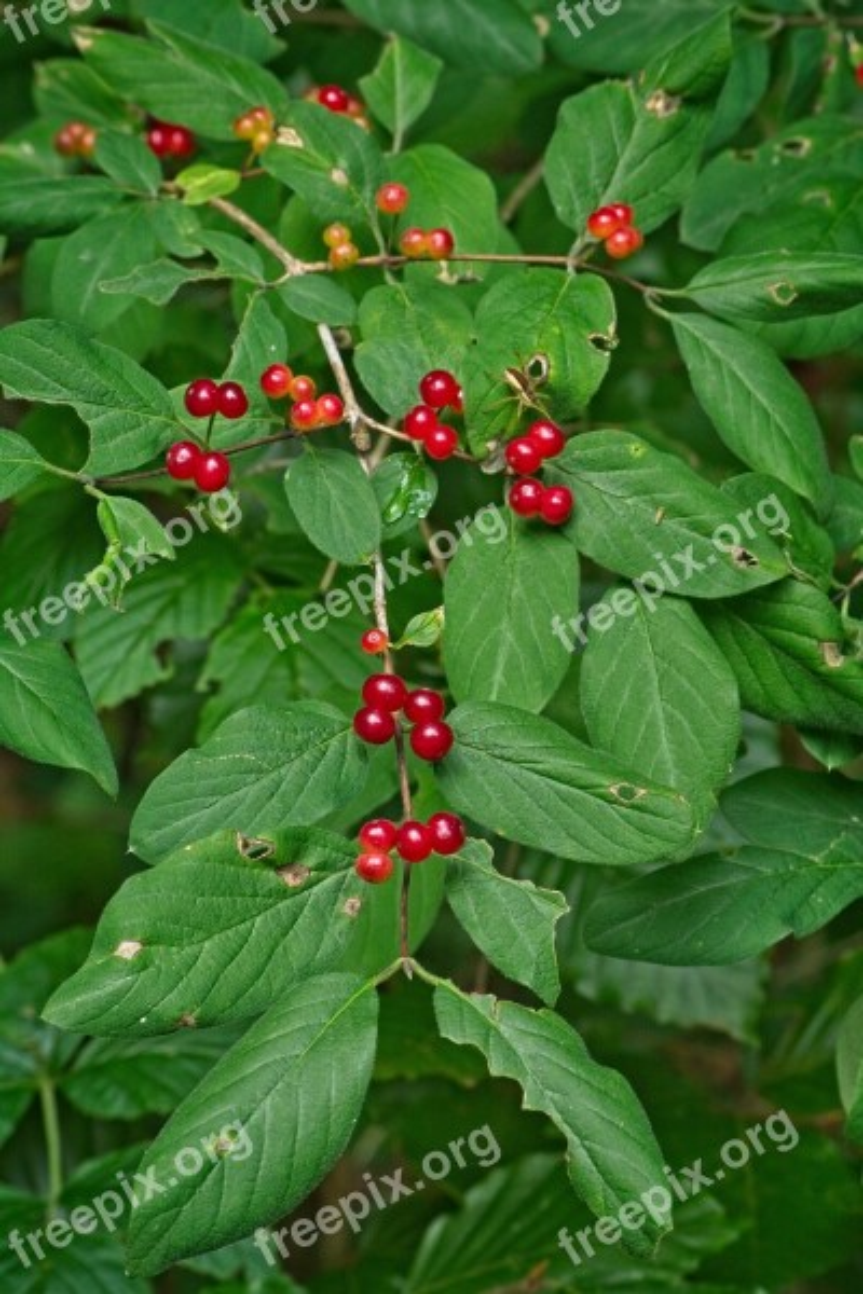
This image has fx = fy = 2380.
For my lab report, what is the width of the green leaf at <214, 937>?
It measures about 0.031 m.

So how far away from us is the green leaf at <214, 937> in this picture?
It's about 0.405 m away.

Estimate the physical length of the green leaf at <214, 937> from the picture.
Estimated 0.058 m.

